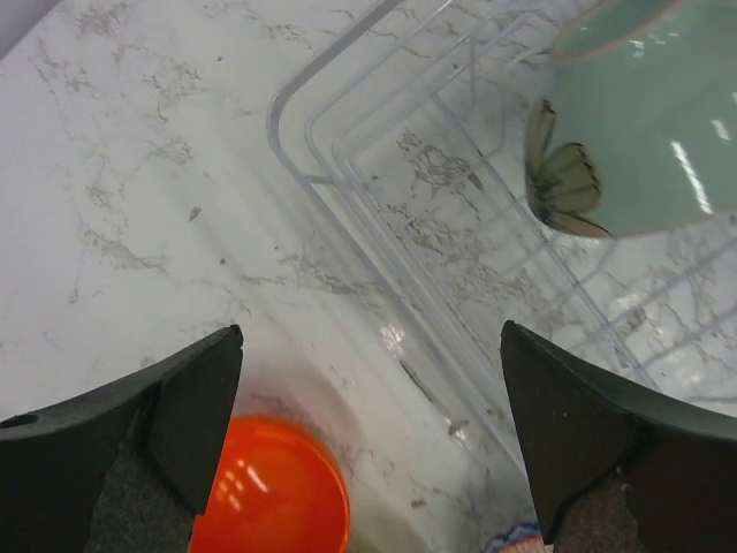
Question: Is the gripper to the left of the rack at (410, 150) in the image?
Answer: Yes

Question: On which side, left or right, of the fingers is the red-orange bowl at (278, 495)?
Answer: Left

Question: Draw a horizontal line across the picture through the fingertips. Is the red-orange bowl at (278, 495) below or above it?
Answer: Below

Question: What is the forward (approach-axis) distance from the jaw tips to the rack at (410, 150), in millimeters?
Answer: ~165 mm

